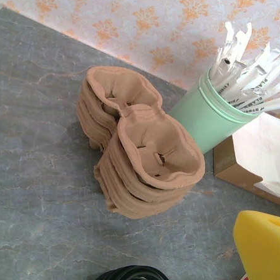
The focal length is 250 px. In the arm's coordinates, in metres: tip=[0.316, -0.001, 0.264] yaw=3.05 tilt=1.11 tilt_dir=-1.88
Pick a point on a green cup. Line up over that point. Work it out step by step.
Green cup: at (202, 120)
Where the gripper would land: (32, 275)
Error right in the image ≈ 0.211 m
Error up in the image ≈ 0.206 m
Image right, in the arm's axes = (cos(yaw), sin(yaw)) = (cos(3.05), sin(3.05)) = (-0.996, 0.091)
Image up, in the arm's axes = (-sin(yaw), cos(yaw)) = (-0.091, -0.996)
Move = error right × image right + error up × image up = 0.211 × (-0.996, 0.091) + 0.206 × (-0.091, -0.996) = (-0.229, -0.186) m
Target = tip + move = (0.316, -0.001) + (-0.229, -0.186) = (0.087, -0.187) m
Length of the move = √((-0.229)² + (-0.186)²) = 0.295 m
Lined up to begin with (within 0.02 m)? 0.295 ≥ 0.02, so no
